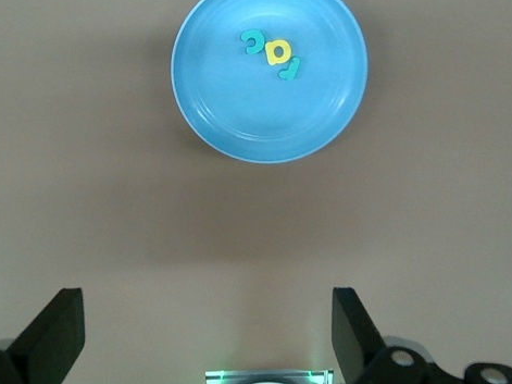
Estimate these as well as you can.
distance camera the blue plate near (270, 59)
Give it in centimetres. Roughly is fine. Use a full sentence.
The blue plate has a depth from the camera of 43 cm.
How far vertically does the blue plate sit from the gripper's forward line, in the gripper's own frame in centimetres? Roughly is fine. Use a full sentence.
To bring the jaws onto the blue plate vertically in the wrist view, the gripper should travel 12 cm up.
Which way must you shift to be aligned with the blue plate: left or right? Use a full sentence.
The lateral correction needed for the blue plate is to the right.
